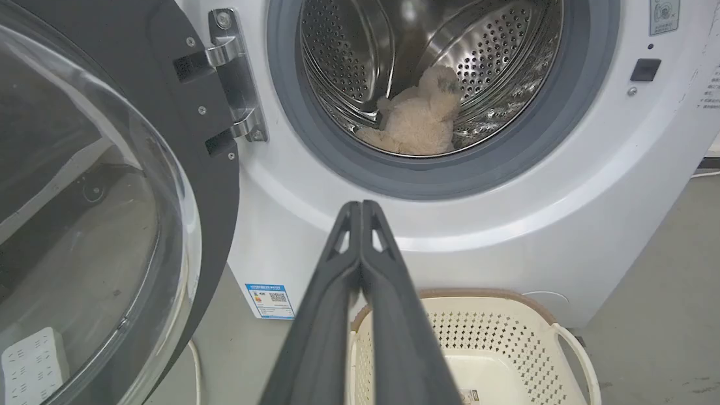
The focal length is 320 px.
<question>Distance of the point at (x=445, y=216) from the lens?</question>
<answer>~43.7 cm.</answer>
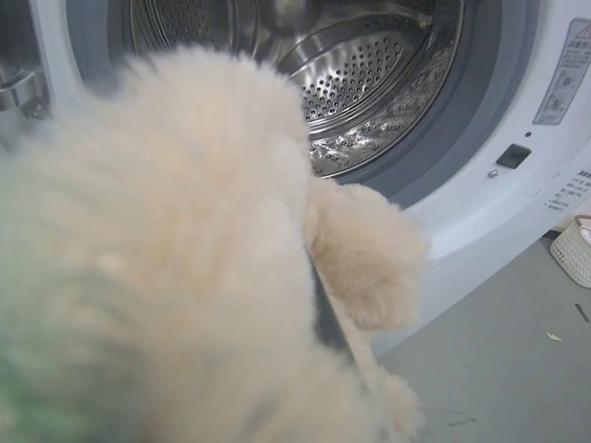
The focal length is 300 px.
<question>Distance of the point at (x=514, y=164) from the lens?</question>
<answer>~28.7 cm.</answer>
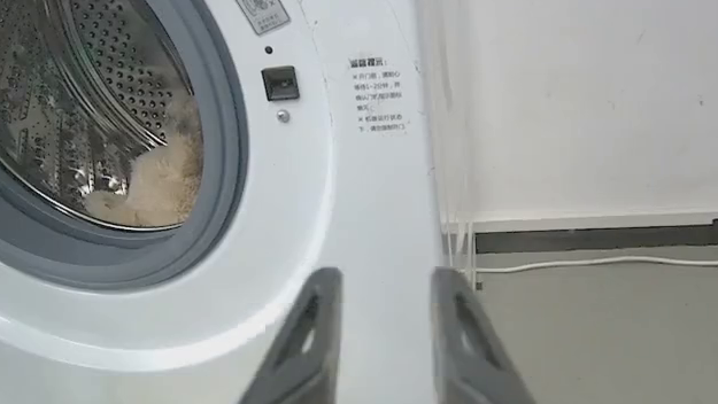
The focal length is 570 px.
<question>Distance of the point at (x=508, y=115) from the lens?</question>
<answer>~88.4 cm.</answer>
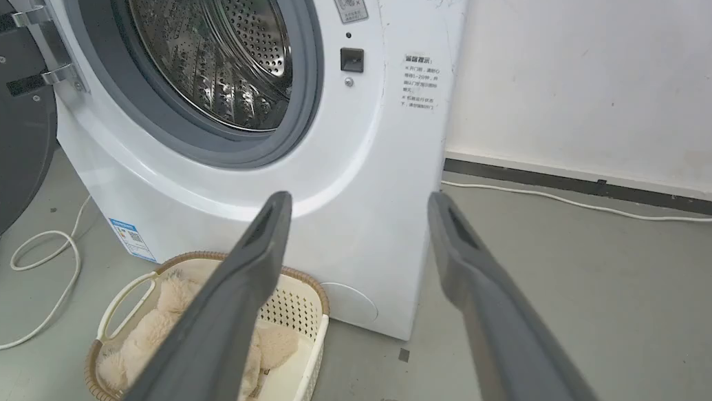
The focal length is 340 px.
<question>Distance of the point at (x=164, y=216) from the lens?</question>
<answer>~56.6 cm.</answer>
